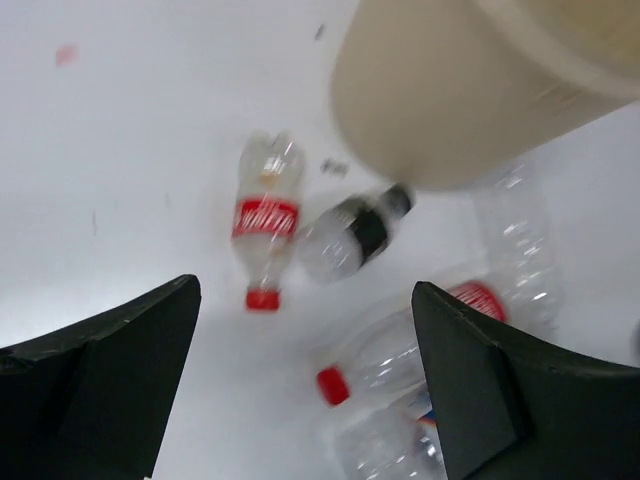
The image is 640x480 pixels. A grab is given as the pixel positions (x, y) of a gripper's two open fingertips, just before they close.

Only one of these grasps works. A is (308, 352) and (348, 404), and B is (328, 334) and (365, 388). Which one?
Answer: A

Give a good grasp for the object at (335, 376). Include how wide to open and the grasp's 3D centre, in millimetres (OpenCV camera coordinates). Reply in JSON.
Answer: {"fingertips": [[303, 393], [346, 371]], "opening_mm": 46, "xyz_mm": [5, 128, 363]}

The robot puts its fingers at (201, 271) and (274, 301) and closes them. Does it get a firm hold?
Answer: No

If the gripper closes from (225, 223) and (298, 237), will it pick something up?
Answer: Yes

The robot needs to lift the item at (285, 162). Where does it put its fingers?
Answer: [[230, 202], [299, 230]]

